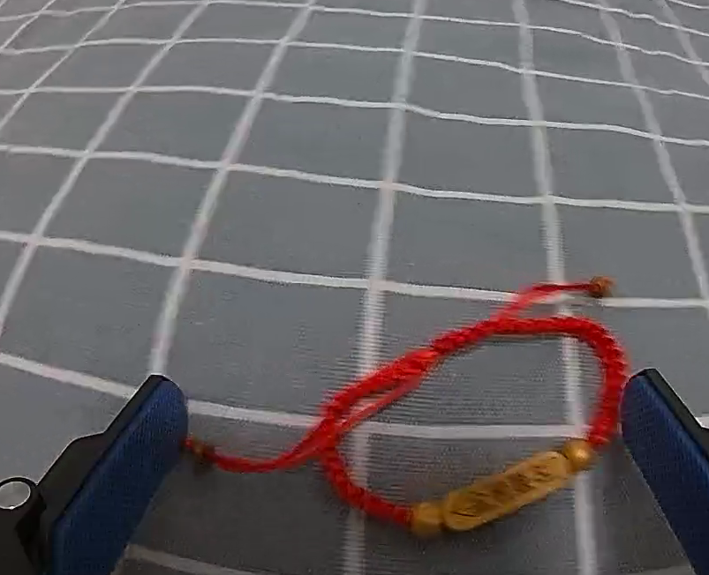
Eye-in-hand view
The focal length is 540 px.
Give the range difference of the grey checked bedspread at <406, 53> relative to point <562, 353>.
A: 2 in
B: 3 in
B: 3 in

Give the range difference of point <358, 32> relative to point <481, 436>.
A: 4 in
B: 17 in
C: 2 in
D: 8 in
A: 4 in

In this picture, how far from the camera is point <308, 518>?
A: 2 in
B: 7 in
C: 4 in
C: 4 in

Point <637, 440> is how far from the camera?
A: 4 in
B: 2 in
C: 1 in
A: 4 in

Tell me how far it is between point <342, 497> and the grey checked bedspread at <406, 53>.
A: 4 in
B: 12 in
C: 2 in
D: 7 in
D: 7 in

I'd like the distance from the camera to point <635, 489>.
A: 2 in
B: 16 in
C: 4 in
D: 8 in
C: 4 in

